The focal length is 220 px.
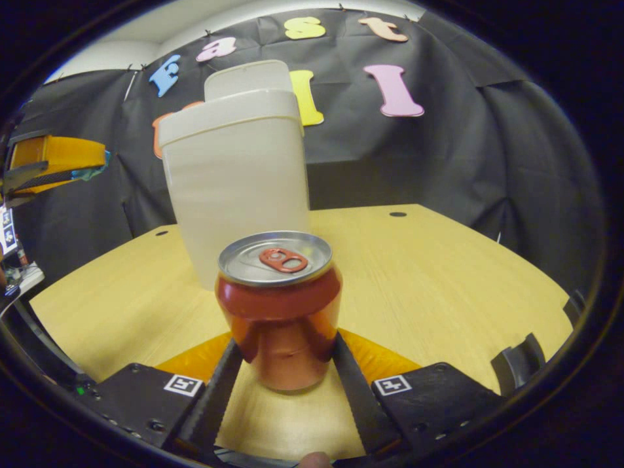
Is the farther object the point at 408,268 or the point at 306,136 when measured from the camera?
the point at 306,136

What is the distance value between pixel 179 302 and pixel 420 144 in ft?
2.742

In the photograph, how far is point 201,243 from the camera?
260 millimetres

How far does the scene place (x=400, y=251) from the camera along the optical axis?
1.207ft

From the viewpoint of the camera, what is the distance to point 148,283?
1.008 feet

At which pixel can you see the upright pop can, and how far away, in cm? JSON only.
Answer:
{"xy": [279, 306], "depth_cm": 8.0}

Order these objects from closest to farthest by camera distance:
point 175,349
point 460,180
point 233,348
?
point 233,348, point 175,349, point 460,180

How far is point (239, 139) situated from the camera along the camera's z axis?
209 mm

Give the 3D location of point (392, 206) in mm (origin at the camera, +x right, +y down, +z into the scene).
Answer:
(293, -114, 715)

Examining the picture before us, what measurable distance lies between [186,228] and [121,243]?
3.364ft

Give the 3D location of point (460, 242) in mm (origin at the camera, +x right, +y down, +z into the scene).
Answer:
(320, 16, 364)

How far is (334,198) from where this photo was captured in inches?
29.22

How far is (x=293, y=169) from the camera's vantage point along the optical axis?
243mm

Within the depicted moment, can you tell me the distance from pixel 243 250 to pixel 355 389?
0.321ft

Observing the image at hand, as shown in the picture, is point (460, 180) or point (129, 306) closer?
point (129, 306)

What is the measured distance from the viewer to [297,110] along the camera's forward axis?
222mm

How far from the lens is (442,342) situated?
0.150 meters

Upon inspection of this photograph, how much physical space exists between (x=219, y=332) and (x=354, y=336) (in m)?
0.159
